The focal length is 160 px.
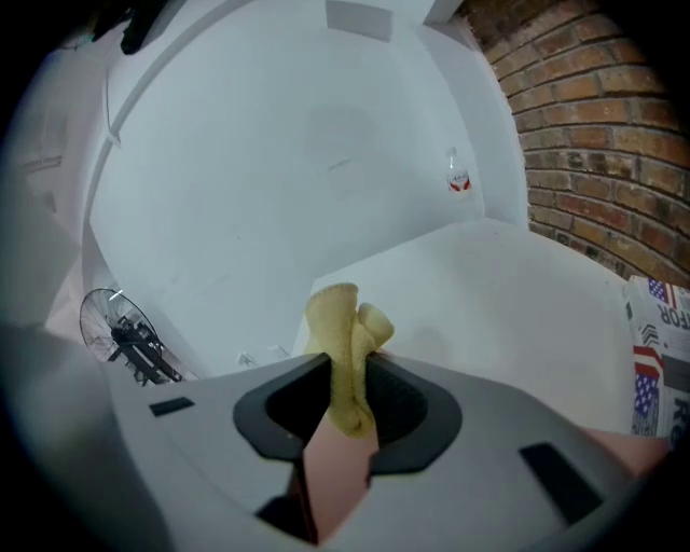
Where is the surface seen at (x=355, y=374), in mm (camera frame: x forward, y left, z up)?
(95, -4, -64)

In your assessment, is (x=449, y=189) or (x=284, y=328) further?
(x=284, y=328)

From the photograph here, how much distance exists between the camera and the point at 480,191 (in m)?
0.378

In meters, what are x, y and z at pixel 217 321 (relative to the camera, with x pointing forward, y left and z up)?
(0.792, 0.775, -0.279)

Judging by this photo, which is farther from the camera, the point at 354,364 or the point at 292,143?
the point at 292,143

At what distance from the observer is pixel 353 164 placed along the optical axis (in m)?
0.468

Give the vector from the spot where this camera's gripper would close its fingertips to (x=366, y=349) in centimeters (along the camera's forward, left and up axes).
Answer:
(-1.1, -1.8, 0.7)

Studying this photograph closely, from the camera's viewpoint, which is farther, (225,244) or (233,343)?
(233,343)

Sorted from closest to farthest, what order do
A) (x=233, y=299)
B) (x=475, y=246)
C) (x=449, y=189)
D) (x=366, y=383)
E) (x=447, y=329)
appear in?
(x=366, y=383), (x=447, y=329), (x=475, y=246), (x=449, y=189), (x=233, y=299)

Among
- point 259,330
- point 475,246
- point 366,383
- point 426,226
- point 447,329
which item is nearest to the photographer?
point 366,383

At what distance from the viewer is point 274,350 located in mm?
886

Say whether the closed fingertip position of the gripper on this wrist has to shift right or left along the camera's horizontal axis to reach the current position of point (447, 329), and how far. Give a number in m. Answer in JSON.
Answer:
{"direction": "right", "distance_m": 0.146}

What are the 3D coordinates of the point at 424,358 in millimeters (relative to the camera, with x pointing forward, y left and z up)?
(185, -97, -108)

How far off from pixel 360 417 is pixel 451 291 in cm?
24.7

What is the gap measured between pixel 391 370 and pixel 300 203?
1.872 feet

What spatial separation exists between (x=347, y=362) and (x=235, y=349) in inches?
46.96

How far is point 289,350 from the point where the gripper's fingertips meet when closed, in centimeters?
93.4

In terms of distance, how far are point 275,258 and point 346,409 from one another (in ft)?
2.028

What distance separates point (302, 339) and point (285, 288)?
406 millimetres

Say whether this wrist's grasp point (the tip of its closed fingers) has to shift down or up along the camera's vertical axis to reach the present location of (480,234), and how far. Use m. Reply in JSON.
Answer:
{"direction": "up", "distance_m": 0.156}

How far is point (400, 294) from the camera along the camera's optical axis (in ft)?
1.008

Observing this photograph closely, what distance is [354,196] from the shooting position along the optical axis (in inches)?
20.18

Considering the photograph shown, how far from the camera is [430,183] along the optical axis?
18.64 inches

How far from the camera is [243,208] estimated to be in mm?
528

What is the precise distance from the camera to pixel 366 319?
0.343 ft

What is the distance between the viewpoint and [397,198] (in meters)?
0.507

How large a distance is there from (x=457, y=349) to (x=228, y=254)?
0.808 meters
